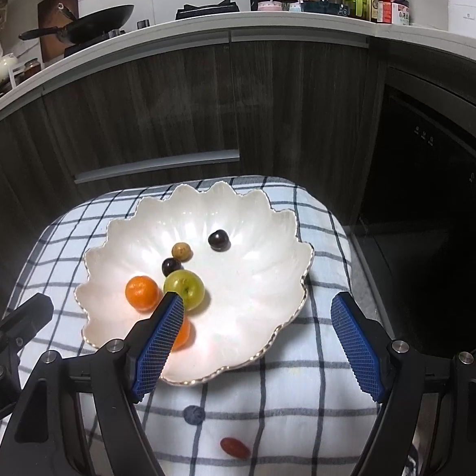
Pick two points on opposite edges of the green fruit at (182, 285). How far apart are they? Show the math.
Actual span ≈ 4.7 cm
Edge pixels: (169, 274), (202, 301)
Span in pixels = √((202 − 169)² + (301 − 274)²) = 43 px
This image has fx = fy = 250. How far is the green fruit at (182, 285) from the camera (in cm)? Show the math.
Distance from the camera = focal length × actual span ÷ span in pixels = 250 × 4.7 ÷ 43 = 27.3 cm
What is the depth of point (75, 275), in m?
0.328
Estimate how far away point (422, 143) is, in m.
0.438
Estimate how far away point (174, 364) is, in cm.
22.5
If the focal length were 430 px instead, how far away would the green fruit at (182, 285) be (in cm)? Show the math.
Distance from the camera = focal length × actual span ÷ span in pixels = 430 × 4.7 ÷ 43 = 47.0 cm
